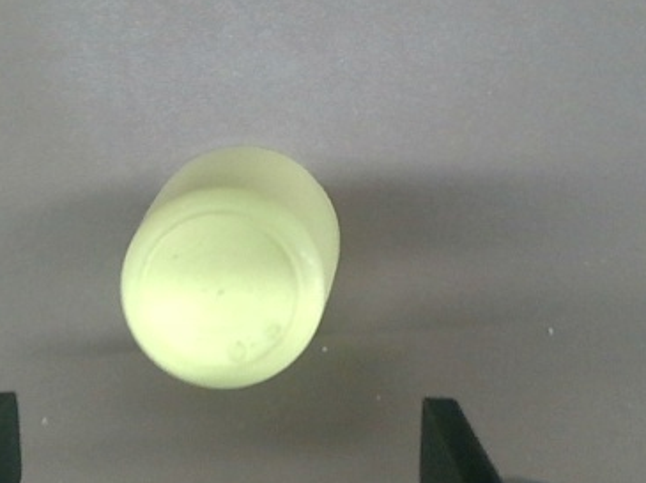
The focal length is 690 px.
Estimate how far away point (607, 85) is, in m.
0.260
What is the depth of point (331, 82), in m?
0.264
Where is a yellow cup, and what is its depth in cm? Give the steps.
Position in the image: (229, 264)
Edge pixels: (141, 221), (323, 312)
Size in pixels = √((323 − 141)² + (312 − 221)²) = 203 px
Actual size ≈ 5.6 cm
Depth = focal length × actual size ÷ size in pixels = 690 × 5.6 ÷ 203 = 19.0 cm
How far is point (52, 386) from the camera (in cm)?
27.4
